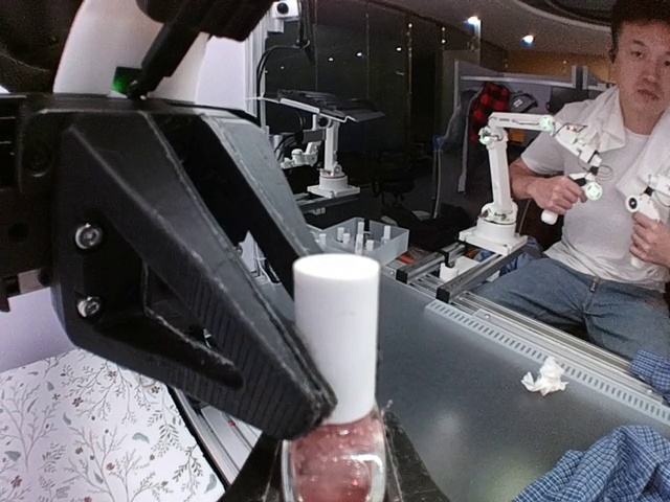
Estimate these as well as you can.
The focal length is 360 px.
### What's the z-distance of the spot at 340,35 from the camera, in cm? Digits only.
344.8

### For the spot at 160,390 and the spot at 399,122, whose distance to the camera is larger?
spot at 399,122

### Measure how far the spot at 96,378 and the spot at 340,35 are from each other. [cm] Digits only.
394.4

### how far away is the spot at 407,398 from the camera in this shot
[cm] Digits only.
44.6

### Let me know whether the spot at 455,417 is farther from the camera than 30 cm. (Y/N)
Y

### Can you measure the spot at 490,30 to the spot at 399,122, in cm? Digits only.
207.2

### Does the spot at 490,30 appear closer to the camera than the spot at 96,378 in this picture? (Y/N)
N

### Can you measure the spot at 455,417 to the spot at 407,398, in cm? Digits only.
7.1

